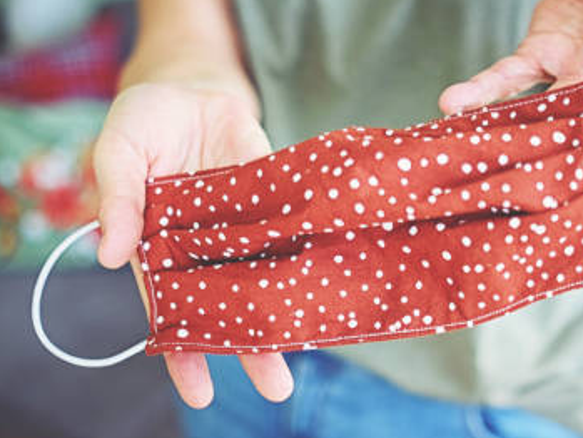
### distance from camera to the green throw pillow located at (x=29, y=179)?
It's about 1755 mm away.

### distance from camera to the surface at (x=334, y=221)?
It's about 726 mm away.

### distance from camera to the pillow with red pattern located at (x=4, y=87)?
It's about 2010 mm away.

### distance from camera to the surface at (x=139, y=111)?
It's about 786 mm away.

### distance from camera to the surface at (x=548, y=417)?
It's about 963 mm away.

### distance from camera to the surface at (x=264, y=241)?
It's about 750 mm away.

